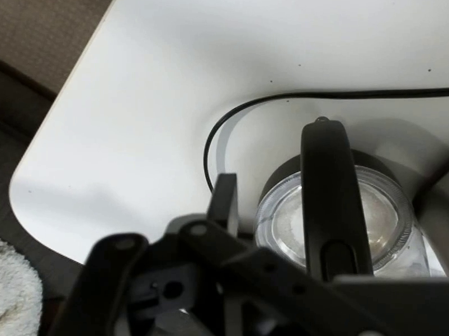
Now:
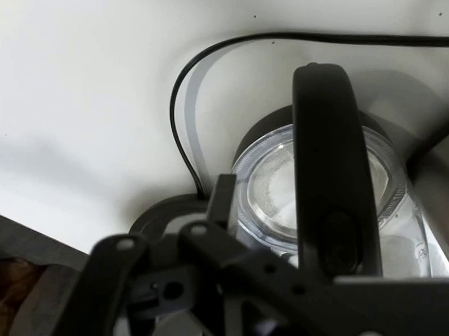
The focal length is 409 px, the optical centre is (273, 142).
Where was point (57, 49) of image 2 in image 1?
[112, 116]
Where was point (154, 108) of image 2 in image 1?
[190, 159]
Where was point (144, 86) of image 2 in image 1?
[182, 142]
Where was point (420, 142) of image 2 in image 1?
[425, 179]
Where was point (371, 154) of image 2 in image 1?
[380, 193]
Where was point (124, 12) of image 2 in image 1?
[165, 84]
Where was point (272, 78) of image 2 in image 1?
[289, 130]
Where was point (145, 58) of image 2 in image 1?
[182, 119]
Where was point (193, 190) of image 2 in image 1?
hidden
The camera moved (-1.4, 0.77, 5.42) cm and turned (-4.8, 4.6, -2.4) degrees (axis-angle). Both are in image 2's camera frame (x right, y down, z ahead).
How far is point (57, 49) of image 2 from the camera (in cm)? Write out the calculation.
Match in image 1: (112, 116)
Lens distortion: small
With the camera's turn undone = (112, 116) rotated by (4.8, -4.6, 2.4) degrees = (73, 72)
Shift in y = 72 - 49 = 23 px
Pixels from centre = 72 - 142 = -70 px
Depth = (focal length * move down - pixels from centre * move ahead) / shift = (409 * 0.77 - (-70) * 5.42) / 23 = (314.93 - (-379.4)) / 23 = 694.33 / 23 = 30.2 cm
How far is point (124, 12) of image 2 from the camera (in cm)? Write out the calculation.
Match in image 1: (165, 84)
Lens distortion: small
With the camera's turn undone = (165, 84) rotated by (4.8, -4.6, 2.4) degrees = (130, 41)
Shift in y = 41 - 12 = 29 px
Pixels from centre = 41 - 142 = -101 px
Depth = (focal length * move down - pixels from centre * move ahead) / shift = (409 * 0.77 - (-101) * 5.42) / 29 = (314.93 - (-547.42)) / 29 = 862.35 / 29 = 29.7 cm
